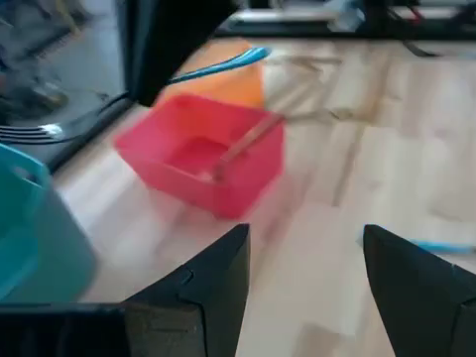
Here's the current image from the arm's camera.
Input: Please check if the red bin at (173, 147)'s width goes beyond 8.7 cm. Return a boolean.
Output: true
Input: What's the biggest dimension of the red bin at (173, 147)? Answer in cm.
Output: Judging from the image, the red bin at (173, 147) is about 19 cm long.
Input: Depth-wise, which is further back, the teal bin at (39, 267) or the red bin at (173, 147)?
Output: Of the teal bin at (39, 267) and the red bin at (173, 147), the camera is farther from the red bin.
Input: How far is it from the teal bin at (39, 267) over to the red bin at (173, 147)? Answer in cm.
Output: The straight-line distance between the teal bin at (39, 267) and the red bin at (173, 147) is 23 cm.
